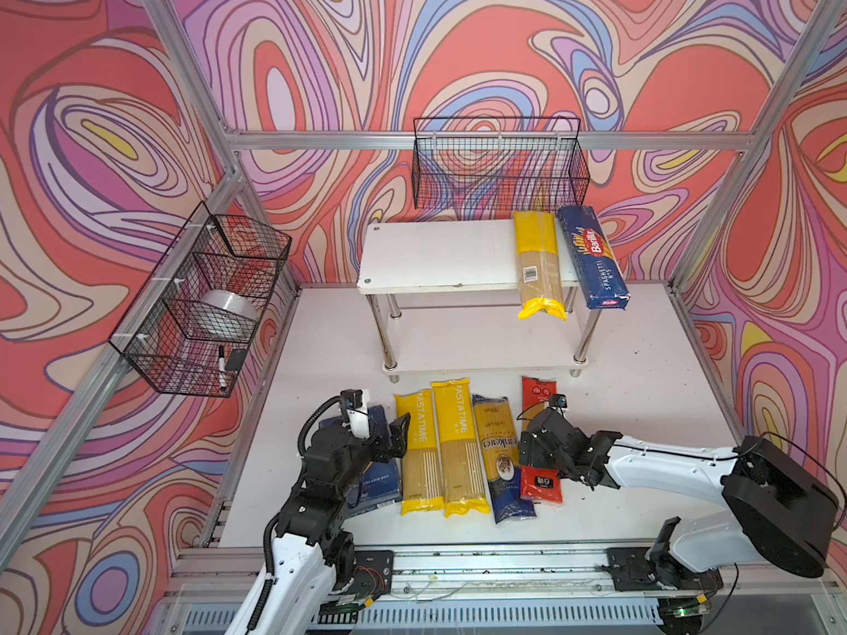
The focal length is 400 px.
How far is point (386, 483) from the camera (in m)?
0.788
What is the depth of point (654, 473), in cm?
55.0
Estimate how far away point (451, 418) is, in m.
0.934
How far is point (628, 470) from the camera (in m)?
0.585
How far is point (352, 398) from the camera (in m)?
0.691
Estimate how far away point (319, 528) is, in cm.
56.6
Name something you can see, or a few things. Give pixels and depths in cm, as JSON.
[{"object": "blue Barilla spaghetti bag", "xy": [602, 292], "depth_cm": 68.8}, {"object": "blue Barilla pasta box", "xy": [380, 483], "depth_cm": 78.9}]
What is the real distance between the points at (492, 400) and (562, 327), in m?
0.265
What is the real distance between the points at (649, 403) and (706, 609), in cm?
41.9
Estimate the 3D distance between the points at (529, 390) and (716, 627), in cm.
53.9
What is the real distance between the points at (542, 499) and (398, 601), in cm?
32.6
